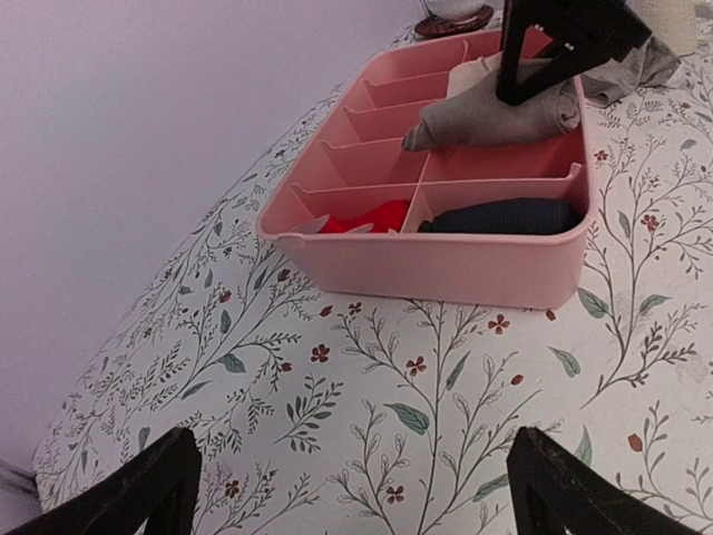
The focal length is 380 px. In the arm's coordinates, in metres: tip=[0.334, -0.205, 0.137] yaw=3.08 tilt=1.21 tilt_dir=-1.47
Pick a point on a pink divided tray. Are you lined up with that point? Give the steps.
Pink divided tray: at (352, 167)
Where the gripper would land, going straight down: (448, 496)
Error right in the image ≈ -0.038 m
Error up in the image ≈ 0.268 m
Image right, in the arm's axes = (cos(yaw), sin(yaw)) = (cos(3.08), sin(3.08)) = (-0.998, 0.062)
Image up, in the arm's axes = (-sin(yaw), cos(yaw)) = (-0.062, -0.998)
Move = error right · image right + error up · image up = -0.038 · (-0.998, 0.062) + 0.268 · (-0.062, -0.998) = (0.021, -0.270) m
Target = tip + move = (0.334, -0.205) + (0.021, -0.270) = (0.355, -0.475) m
Distance to move = √(0.021² + (-0.270)²) = 0.271 m
Lined up (within 0.02 m)? 0.271 ≥ 0.02, so no
